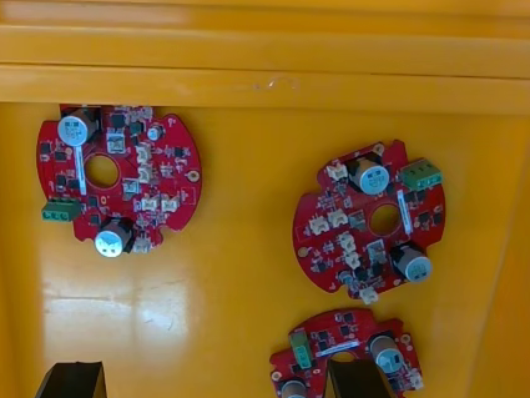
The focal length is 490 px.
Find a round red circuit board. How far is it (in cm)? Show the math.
Pixel: (336, 236)
Endpoints: (297, 256), (442, 189)
Apparent size = sqrt((442 - 297)^2 + (256 - 189)^2) = 160 px
Actual size: about 9.0 cm
Depth = focal length * actual size / apparent size = 490 * 9.0 / 160 = 27.6 cm
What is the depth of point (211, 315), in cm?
30.2
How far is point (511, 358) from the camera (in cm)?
28.2
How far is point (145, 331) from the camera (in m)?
0.306
